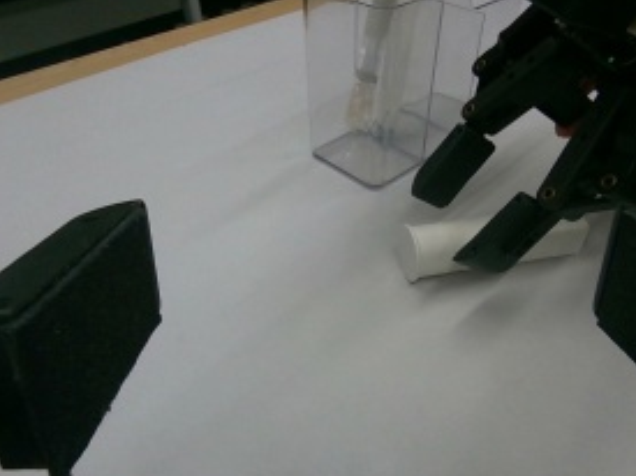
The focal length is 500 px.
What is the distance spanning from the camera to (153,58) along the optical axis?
17.80 inches

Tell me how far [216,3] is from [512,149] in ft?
7.434

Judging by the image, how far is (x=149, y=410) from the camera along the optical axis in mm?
194

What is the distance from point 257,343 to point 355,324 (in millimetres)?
43

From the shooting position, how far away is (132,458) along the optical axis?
180 mm

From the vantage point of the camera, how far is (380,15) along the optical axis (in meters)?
0.228

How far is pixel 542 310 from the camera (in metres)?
0.222

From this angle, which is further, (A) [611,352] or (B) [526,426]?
(A) [611,352]

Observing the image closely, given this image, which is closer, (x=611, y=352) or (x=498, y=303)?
(x=611, y=352)

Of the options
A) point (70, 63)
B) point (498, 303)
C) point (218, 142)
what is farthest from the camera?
point (70, 63)

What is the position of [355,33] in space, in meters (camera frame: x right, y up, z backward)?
(0.018, 0.099, -0.244)

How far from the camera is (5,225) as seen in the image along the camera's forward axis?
28.4 centimetres

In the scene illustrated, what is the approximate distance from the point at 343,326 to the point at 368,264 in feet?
0.134

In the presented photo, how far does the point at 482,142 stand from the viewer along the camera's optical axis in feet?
0.772

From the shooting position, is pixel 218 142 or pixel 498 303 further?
pixel 218 142

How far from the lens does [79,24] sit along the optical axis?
1640mm

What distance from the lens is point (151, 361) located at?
0.211 metres

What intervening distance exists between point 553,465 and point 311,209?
0.172 m

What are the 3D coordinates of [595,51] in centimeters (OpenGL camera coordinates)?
(10.0, 6.7, -17.7)

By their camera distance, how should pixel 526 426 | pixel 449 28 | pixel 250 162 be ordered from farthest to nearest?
pixel 250 162 > pixel 449 28 > pixel 526 426

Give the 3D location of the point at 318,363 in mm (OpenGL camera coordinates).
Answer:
(0, -52, -207)

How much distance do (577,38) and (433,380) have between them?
5.58 inches

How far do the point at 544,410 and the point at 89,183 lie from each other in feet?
0.908
